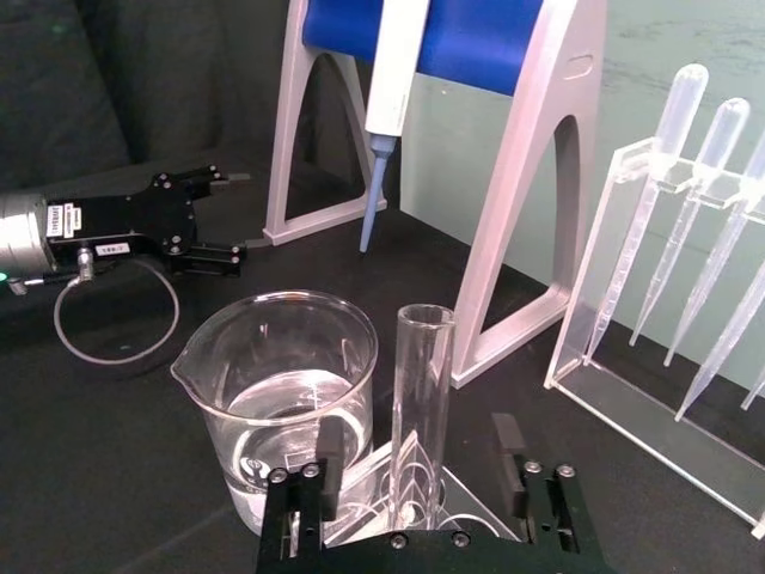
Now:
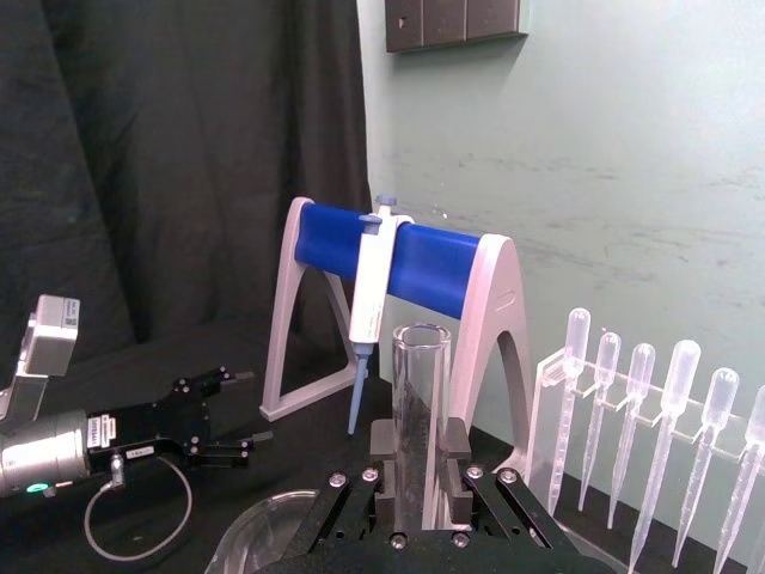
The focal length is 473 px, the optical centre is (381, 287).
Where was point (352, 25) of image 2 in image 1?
out of view
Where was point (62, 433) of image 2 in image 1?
[12, 215]
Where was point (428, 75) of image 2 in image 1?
out of view
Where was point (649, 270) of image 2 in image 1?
[745, 92]
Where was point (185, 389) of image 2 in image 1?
[167, 184]
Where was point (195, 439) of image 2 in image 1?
[176, 238]
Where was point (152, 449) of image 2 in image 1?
[127, 246]
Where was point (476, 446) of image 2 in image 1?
[504, 282]
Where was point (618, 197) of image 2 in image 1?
out of view
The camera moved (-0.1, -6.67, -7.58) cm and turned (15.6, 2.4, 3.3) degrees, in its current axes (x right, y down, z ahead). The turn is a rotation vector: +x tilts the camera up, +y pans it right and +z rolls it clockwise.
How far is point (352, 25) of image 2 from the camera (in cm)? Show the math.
Match in image 1: out of view, so can't triangulate
Depth ≈ 85.6 cm
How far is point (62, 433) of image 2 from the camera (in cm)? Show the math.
Match in image 1: (12, 215)
Lens distortion: small
With the camera's turn undone = (12, 215) rotated by (-15.6, -2.4, -3.3) degrees = (-22, 367)
Shift in x = -22 - 62 = -84 px
Pixels from centre = -22 - 381 = -403 px
Depth = (focal length · move right - pixels from centre · move ahead) / shift = (473 · (-0.1) - (-403) · (-7.58)) / (-84) = (-47.3 - 3054.74) / (-84) = -3102.04 / (-84) = 36.9 cm
